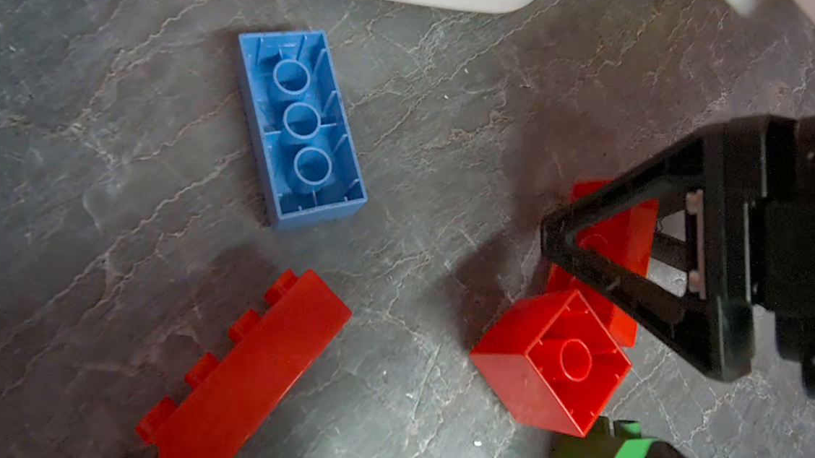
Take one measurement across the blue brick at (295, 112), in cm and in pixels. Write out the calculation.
Physical span ≈ 6.6 cm
Edges: (277, 32), (321, 221)
Apparent span = √((321 - 277)² + (221 - 32)²) = 194 px
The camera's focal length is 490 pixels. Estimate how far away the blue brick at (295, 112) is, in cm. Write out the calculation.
Depth = focal length · physical span / apparent span = 490 · 6.6 / 194 = 16.7 cm
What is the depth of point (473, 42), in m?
0.237
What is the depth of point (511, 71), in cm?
24.0
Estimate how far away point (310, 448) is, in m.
0.165
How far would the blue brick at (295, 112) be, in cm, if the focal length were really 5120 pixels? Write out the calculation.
Depth = focal length · physical span / apparent span = 5120 · 6.6 / 194 = 174.2 cm
